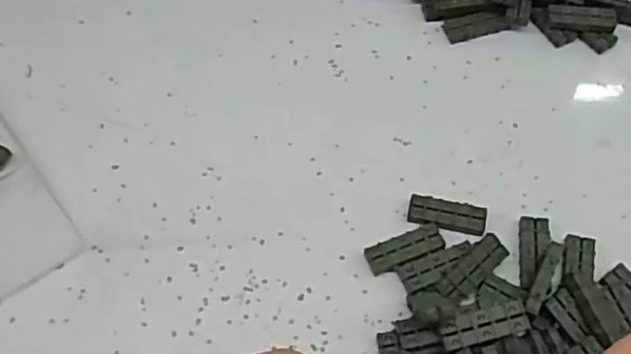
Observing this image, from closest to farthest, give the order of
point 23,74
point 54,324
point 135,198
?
1. point 54,324
2. point 135,198
3. point 23,74

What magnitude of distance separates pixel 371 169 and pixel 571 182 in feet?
0.286

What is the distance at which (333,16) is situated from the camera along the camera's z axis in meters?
0.349

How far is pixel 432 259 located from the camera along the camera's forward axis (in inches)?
10.65

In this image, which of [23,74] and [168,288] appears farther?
[23,74]

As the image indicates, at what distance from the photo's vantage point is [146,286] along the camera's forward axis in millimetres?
274

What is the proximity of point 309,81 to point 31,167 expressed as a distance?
0.439 feet

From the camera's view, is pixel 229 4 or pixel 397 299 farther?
pixel 229 4

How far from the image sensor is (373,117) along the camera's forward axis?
0.315 metres

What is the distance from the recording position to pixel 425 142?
30.6 cm

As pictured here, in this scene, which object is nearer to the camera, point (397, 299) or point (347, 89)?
point (397, 299)

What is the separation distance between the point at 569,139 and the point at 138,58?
0.211m

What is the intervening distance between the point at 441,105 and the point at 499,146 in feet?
0.110

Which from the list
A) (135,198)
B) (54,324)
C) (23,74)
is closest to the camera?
(54,324)

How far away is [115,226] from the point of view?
0.288 metres

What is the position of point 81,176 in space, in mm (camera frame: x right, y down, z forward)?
(-104, 0, 300)

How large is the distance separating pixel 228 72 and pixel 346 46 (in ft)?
0.198

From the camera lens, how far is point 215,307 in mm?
268

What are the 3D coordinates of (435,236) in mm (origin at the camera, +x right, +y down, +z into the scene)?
(49, 24, 276)

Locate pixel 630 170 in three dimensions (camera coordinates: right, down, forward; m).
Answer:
(0.138, -0.003, 0.296)

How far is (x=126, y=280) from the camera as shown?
0.276m

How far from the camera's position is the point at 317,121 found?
314 mm

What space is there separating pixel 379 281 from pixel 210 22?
6.56 inches
